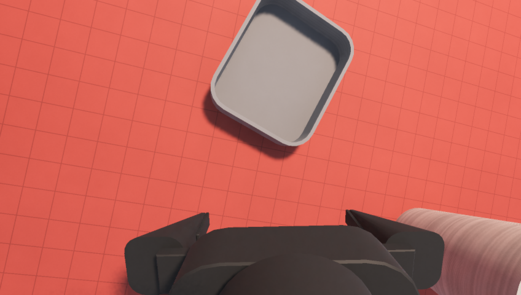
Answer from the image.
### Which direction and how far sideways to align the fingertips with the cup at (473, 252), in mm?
right: 124 mm

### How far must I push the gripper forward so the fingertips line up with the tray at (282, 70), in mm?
73 mm

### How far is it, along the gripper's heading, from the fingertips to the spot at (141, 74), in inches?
2.1 in

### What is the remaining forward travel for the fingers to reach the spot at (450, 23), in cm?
11.8 cm

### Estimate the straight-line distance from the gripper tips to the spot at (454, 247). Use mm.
125 mm

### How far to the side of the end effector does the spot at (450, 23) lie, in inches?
right: 7.0 in

